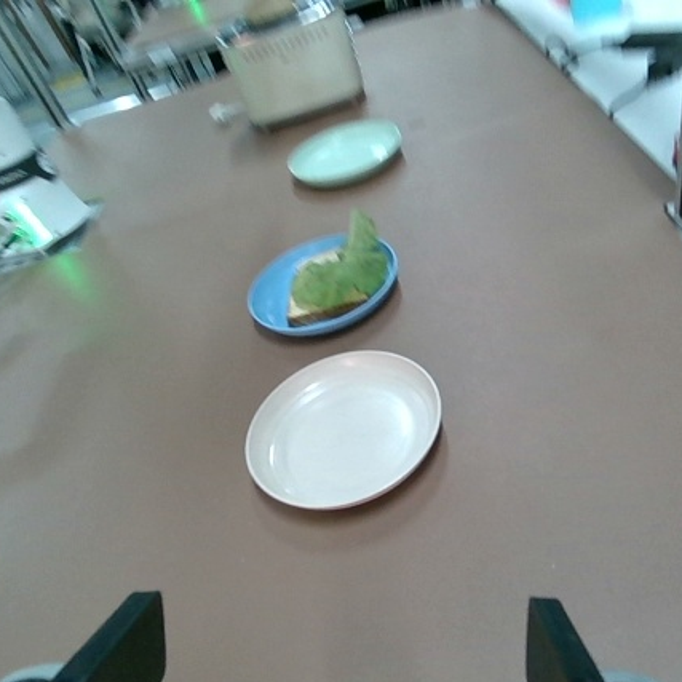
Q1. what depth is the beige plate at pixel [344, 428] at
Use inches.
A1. 24.4in

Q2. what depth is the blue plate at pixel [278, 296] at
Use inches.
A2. 31.7in

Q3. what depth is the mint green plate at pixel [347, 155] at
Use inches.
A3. 42.2in

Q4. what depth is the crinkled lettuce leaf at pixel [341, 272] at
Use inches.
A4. 30.3in

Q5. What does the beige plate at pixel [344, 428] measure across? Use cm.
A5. 19.9cm

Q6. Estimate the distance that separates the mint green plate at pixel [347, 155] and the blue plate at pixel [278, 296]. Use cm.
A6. 39.5cm

